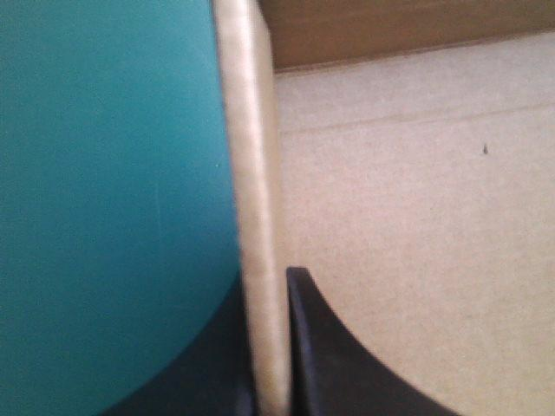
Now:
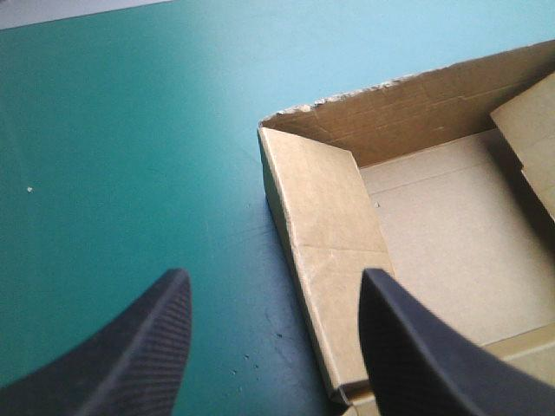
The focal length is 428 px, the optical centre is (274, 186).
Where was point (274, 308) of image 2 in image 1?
hidden
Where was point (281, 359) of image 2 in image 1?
hidden
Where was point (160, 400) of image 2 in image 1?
on the gripper
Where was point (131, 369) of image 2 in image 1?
on the gripper
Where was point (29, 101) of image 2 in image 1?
out of view
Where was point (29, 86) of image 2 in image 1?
out of view
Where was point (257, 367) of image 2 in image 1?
hidden
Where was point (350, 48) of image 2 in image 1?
out of view
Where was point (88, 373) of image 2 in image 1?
on the gripper
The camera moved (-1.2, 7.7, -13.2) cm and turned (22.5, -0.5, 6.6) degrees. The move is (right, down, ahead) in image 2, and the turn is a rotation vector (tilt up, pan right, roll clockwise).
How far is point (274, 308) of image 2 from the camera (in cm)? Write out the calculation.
In image 1: hidden, so can't triangulate
Depth by eye ≈ 34.9 cm
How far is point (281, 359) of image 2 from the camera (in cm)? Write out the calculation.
In image 1: hidden, so can't triangulate
Depth by eye ≈ 33.0 cm
